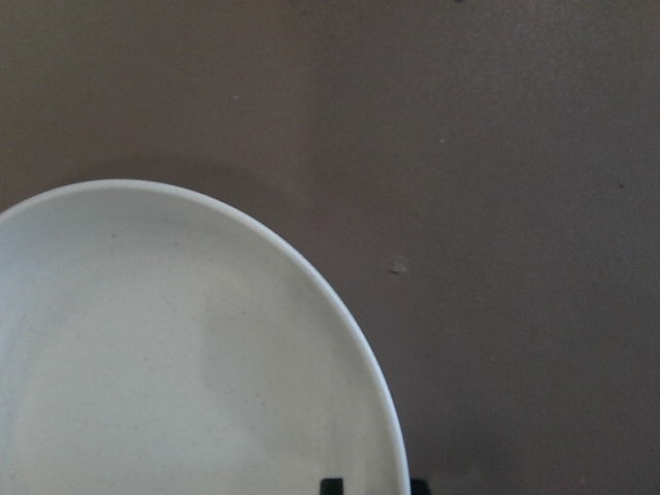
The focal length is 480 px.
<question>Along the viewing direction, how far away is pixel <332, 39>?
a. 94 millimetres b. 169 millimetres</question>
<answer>b</answer>
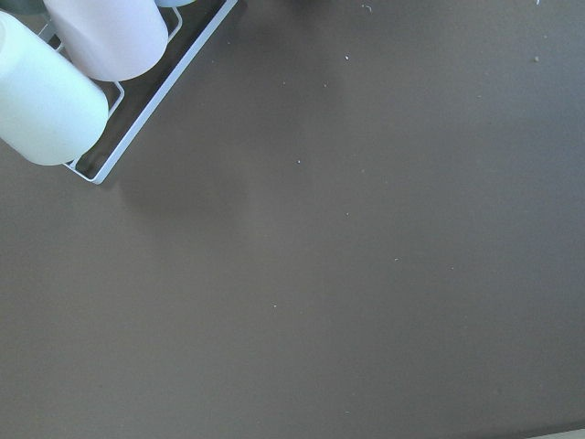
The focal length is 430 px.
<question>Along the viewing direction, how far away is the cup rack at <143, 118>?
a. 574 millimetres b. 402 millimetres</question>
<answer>b</answer>
